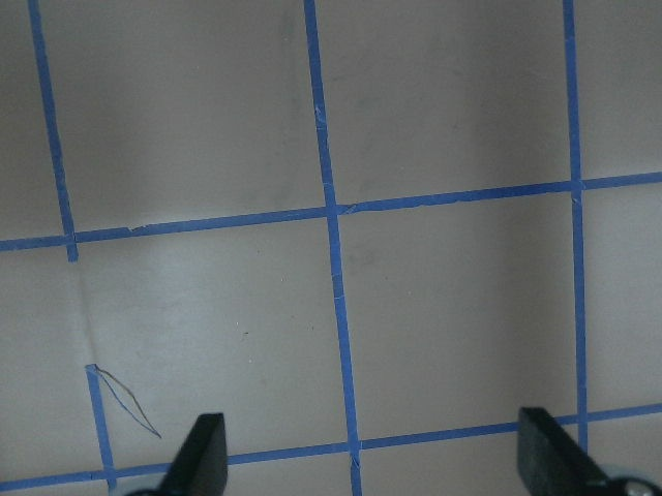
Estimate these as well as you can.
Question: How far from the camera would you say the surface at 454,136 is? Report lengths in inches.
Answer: ~17.8 inches

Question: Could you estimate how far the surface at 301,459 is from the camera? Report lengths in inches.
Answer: ~19.3 inches

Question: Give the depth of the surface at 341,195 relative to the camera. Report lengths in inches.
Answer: ~17.9 inches

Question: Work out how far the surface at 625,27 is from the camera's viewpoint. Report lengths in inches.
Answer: ~17.6 inches

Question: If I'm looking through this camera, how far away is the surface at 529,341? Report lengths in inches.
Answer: ~19.1 inches

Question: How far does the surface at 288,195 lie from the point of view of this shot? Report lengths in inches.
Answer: ~17.8 inches

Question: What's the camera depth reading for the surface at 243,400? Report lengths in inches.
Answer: ~18.8 inches

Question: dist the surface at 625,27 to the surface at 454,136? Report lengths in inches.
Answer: ~7.4 inches

